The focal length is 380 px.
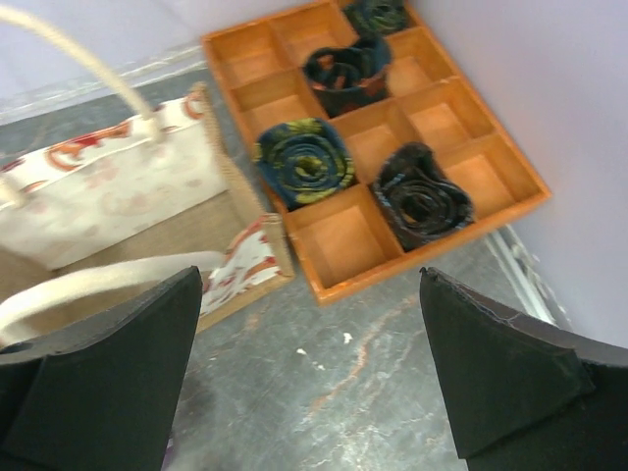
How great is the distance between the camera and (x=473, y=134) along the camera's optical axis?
44.7 centimetres

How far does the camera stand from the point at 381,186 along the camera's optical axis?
37.0cm

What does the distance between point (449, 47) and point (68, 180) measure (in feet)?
1.41

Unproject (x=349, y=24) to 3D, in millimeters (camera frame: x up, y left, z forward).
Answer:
(263, -44, 470)

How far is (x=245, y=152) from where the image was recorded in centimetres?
45.0

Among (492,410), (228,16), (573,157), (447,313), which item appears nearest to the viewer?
(492,410)

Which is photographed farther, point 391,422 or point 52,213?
point 391,422

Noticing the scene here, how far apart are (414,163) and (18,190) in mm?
336

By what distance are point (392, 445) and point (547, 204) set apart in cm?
29.0

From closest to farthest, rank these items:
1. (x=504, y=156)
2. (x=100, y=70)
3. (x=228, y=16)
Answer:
(x=100, y=70) < (x=504, y=156) < (x=228, y=16)

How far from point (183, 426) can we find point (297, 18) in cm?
47.7

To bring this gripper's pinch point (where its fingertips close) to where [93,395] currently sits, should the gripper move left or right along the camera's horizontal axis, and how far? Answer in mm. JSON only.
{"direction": "left", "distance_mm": 43}

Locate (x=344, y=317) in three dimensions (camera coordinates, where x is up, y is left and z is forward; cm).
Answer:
(-8.1, -3.1, 38.6)

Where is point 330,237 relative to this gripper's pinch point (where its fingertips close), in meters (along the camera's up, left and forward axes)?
(0.016, -0.019, 0.262)

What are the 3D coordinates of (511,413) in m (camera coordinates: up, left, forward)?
(-0.038, -0.043, 0.082)

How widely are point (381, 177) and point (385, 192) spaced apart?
0.054 ft

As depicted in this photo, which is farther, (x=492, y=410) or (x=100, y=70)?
(x=100, y=70)

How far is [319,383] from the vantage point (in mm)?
364

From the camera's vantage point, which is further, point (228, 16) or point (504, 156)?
point (228, 16)

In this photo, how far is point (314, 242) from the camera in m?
0.41

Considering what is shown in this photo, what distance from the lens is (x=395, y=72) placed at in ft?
1.56

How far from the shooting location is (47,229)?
1.084 ft

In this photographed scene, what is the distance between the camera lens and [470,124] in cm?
44.5

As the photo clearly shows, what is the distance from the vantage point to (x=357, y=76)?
426mm

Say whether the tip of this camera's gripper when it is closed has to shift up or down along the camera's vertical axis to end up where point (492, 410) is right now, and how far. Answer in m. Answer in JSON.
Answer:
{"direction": "down", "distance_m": 0.025}

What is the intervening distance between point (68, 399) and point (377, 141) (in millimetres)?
428

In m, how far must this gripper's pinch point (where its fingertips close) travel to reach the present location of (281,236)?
0.15
